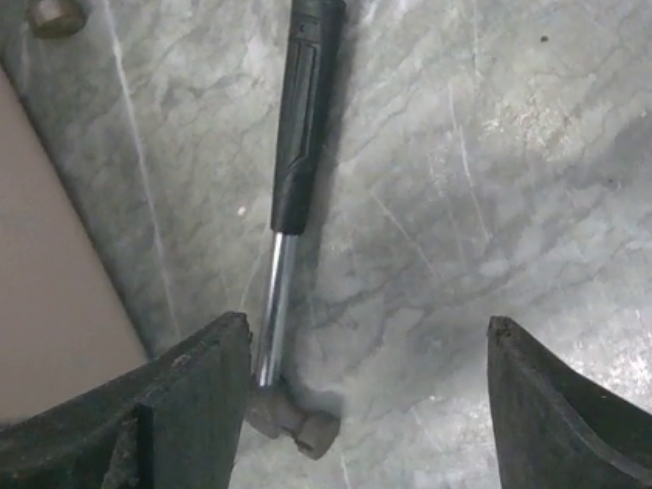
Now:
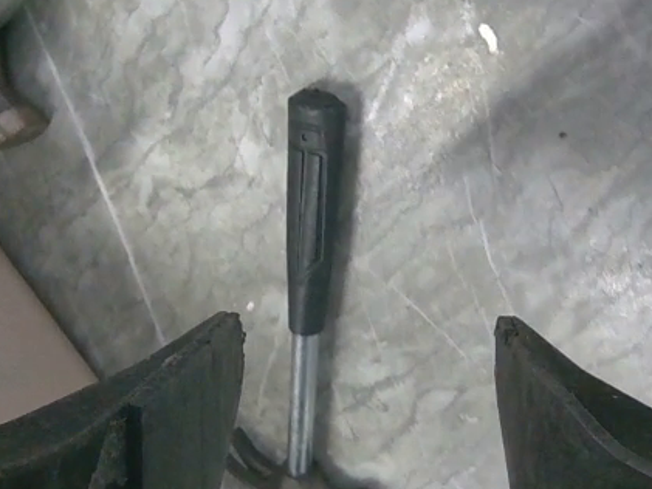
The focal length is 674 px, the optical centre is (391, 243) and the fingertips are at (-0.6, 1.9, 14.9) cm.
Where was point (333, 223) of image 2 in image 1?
[322, 123]
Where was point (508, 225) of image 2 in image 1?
[486, 133]
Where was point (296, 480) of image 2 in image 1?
[262, 393]
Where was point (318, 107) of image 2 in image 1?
out of view
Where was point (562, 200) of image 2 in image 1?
[540, 108]
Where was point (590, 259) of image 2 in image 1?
[562, 171]
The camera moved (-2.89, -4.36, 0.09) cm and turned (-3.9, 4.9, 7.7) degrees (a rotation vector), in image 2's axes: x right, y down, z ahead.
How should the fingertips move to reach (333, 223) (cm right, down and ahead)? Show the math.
Match in image 1: (322, 123)
Lens distortion: small
Corrected for the turn = (322, 123) rotated by (3.9, -4.9, -7.7) degrees = (243, 88)
Disparity in y = 88 − 223 = -135 px
Pixels from centre = 88 − 243 = -155 px
Depth = (focal length × move down − pixels from centre × move ahead) / disparity = (674 × (-4.36) − (-155) × 0.09) / (-135) = (-2938.64 − (-13.95)) / (-135) = -2924.69 / (-135) = 21.7 cm
Right of the camera = (x − centre x) × depth / focal length = (333 − 391) × 21.7 / 674 = -1.9 cm
Down from the camera = (y − centre y) × depth / focal length = (223 − 243) × 21.7 / 674 = -0.6 cm
Offset = (right, down, depth) − fingertips = (-1.9, -0.6, 21.7) − (-0.6, 1.9, 14.9) = (-1.3, -2.5, 6.8) cm
Between the fingers? no
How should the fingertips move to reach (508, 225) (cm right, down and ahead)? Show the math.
Match in image 1: (486, 133)
Lens distortion: small
Corrected for the turn = (486, 133) rotated by (3.9, -4.9, -7.7) degrees = (410, 78)
Disparity in y = 78 − 225 = -147 px
Pixels from centre = 78 − 243 = -165 px
Depth = (focal length × move down − pixels from centre × move ahead) / disparity = (674 × (-4.36) − (-165) × 0.09) / (-147) = (-2938.64 − (-14.85)) / (-147) = -2923.79 / (-147) = 19.9 cm
Right of the camera = (x − centre x) × depth / focal length = (508 − 391) × 19.9 / 674 = 3.5 cm
Down from the camera = (y − centre y) × depth / focal length = (225 − 243) × 19.9 / 674 = -0.5 cm
Offset = (right, down, depth) − fingertips = (3.5, -0.5, 19.9) − (-0.6, 1.9, 14.9) = (4.1, -2.4, 5.0) cm
Between the fingers? no
